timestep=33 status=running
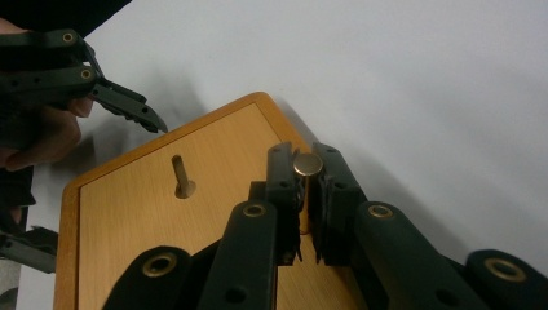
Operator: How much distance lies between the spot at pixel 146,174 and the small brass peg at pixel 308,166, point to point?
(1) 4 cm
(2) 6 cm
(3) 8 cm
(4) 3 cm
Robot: 3
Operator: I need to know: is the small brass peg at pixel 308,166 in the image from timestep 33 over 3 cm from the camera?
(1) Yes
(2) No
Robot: 1
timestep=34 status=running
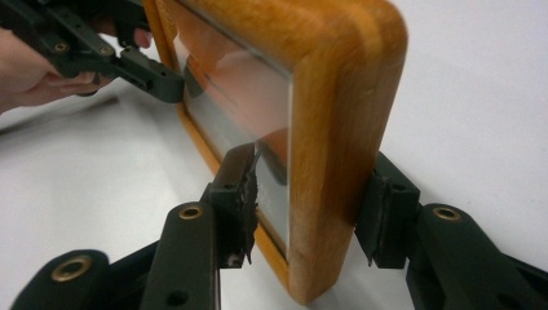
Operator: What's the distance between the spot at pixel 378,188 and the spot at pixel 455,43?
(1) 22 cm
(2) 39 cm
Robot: 1
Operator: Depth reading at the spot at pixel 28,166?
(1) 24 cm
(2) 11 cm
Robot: 1
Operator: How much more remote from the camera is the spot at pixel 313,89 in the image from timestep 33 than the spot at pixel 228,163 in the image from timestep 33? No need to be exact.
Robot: 5 cm.
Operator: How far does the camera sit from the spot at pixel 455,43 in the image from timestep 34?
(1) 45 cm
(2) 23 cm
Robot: 2
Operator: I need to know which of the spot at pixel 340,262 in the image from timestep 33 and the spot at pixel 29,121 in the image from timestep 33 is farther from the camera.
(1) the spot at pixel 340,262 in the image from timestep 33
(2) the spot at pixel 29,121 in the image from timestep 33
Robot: 2
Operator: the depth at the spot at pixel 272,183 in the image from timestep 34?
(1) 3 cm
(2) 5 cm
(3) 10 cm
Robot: 3
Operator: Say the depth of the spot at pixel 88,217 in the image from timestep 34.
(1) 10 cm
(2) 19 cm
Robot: 2
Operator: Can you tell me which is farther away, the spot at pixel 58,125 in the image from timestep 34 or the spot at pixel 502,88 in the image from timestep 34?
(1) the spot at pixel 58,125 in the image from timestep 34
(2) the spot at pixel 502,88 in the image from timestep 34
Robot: 1
